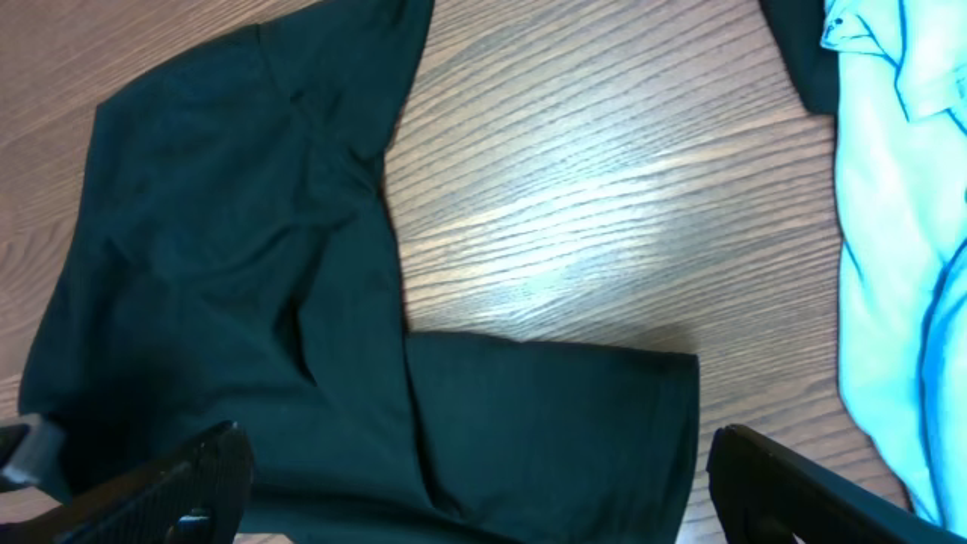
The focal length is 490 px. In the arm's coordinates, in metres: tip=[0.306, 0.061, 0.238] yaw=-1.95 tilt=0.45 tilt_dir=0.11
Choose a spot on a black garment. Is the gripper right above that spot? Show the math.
Black garment: pixel (438, 437)
Spot straight below the gripper: (561, 310)
Error right in the image ≈ -0.086 m
Error up in the image ≈ -0.095 m
Image right, in the arm's axes = (cos(yaw), sin(yaw)) = (cos(-1.95), sin(-1.95)) = (-0.370, -0.929)
Image up, in the arm's axes = (-sin(yaw), cos(yaw)) = (0.929, -0.370)
Move = error right · image right + error up · image up = -0.086 · (-0.370, -0.929) + (-0.095) · (0.929, -0.370) = (-0.056, 0.115) m
Goal = tip + move = (0.306, 0.061) + (-0.056, 0.115) = (0.250, 0.176) m
Length of the move = √((-0.056)² + 0.115²) = 0.128 m
Lined up (within 0.02 m)? 0.128 ≥ 0.02, so no
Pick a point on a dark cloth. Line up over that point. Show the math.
Dark cloth: pixel (801, 58)
Spot straight below the gripper: (561, 310)
Error right in the image ≈ 0.141 m
Error up in the image ≈ 0.159 m
Image right, in the arm's axes = (cos(yaw), sin(yaw)) = (cos(-1.95), sin(-1.95)) = (-0.370, -0.929)
Image up, in the arm's axes = (-sin(yaw), cos(yaw)) = (0.929, -0.370)
Move = error right · image right + error up · image up = 0.141 · (-0.370, -0.929) + 0.159 · (0.929, -0.370) = (0.096, -0.190) m
Goal = tip + move = (0.306, 0.061) + (0.096, -0.190) = (0.402, -0.129) m
Length of the move = √(0.096² + (-0.190)²) = 0.213 m
Lined up already (within 0.02 m)? 0.213 ≥ 0.02, so no
